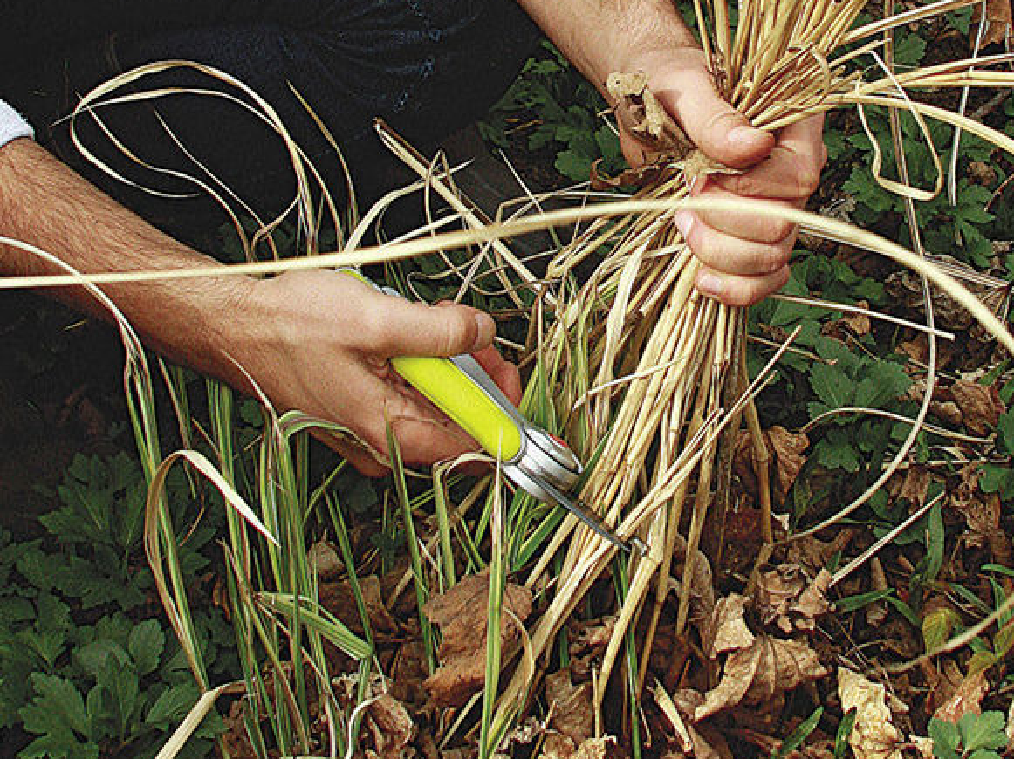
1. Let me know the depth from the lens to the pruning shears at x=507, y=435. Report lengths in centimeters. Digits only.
85.4
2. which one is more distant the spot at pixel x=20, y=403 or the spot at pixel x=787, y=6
spot at pixel x=20, y=403
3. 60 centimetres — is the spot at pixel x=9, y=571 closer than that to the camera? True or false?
false
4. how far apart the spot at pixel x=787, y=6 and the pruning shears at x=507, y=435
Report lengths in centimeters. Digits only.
21.2
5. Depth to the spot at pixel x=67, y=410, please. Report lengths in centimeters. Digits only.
108.0
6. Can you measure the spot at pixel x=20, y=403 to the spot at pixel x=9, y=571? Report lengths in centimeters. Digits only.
13.3
